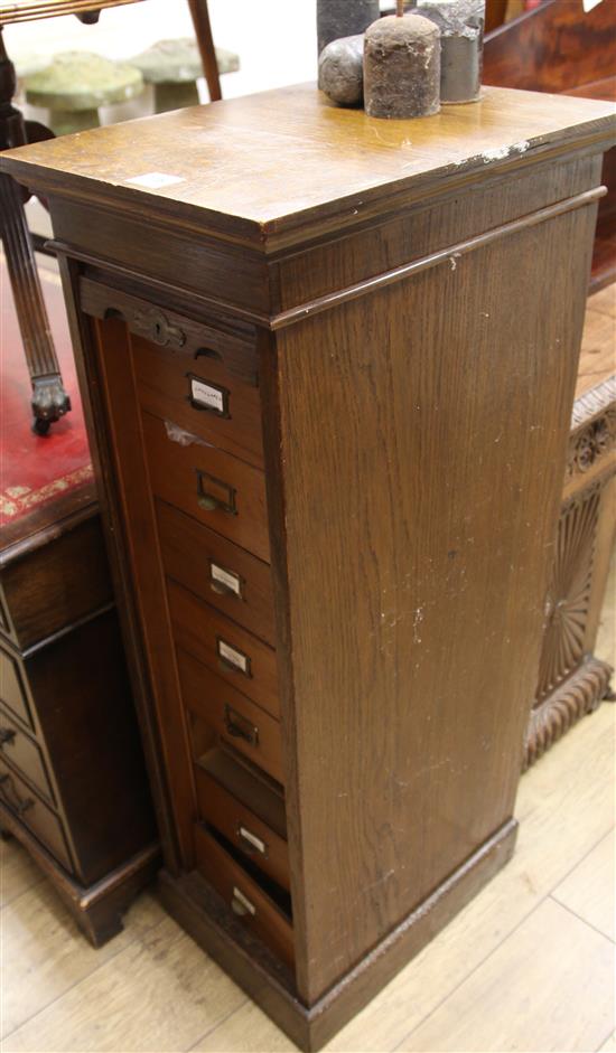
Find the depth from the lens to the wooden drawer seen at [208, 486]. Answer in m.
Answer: 1.710 m
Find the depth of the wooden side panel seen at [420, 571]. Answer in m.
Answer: 1.762 m
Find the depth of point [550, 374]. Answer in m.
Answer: 1.779 m
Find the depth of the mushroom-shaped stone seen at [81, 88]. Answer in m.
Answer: 4.180 m
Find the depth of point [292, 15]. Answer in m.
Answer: 4.438 m
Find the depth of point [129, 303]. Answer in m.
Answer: 1.615 m
